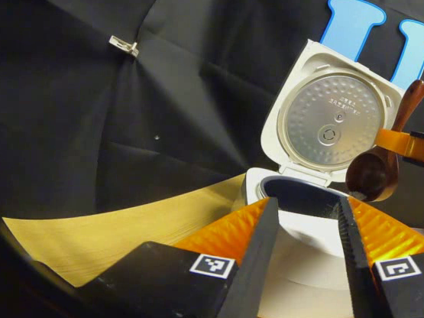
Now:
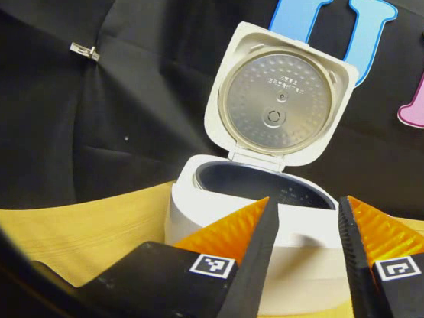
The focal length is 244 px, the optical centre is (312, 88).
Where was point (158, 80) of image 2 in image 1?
[197, 83]
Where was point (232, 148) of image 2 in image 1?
[284, 163]
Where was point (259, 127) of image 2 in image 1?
[313, 144]
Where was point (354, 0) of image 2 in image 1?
[404, 24]
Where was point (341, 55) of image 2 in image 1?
[389, 77]
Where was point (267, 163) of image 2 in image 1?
[314, 178]
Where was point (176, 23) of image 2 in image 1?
[220, 27]
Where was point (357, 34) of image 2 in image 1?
[405, 57]
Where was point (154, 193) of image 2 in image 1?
[192, 200]
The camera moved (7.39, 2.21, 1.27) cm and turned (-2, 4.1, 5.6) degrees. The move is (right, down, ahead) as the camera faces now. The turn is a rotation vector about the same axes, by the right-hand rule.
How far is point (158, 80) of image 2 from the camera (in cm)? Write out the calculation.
In image 1: (197, 83)
Lens distortion: too large to triangulate
Depth by eye ~ 64.2 cm
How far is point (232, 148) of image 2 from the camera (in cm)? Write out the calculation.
In image 1: (284, 163)
Lens distortion: too large to triangulate
Depth by eye ~ 39.5 cm
